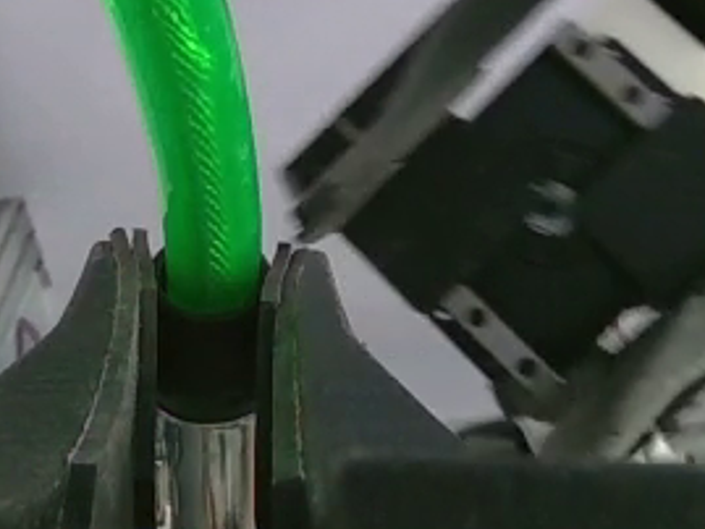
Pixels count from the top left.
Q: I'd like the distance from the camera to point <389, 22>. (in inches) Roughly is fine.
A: 30
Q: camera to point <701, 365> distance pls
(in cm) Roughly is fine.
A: 27
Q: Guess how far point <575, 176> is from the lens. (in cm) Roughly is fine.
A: 31
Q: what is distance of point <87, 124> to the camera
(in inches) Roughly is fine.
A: 32
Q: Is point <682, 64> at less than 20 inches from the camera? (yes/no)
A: Yes
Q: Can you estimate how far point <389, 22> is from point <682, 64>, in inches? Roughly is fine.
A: 19
